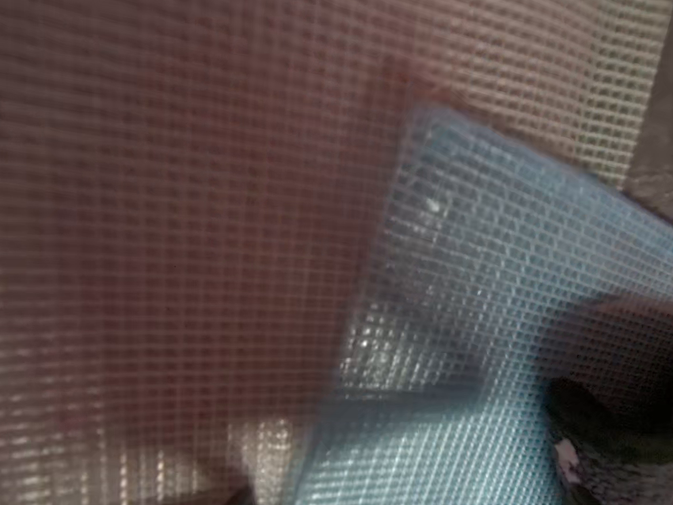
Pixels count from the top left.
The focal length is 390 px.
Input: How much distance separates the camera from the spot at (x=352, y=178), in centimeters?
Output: 8.8 centimeters
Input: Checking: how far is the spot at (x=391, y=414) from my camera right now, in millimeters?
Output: 100 millimeters
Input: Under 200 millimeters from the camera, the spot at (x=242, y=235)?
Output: yes
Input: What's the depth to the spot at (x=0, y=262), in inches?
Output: 3.2 inches
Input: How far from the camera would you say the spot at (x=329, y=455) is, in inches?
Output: 3.9 inches
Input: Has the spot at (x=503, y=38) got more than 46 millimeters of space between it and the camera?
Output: yes
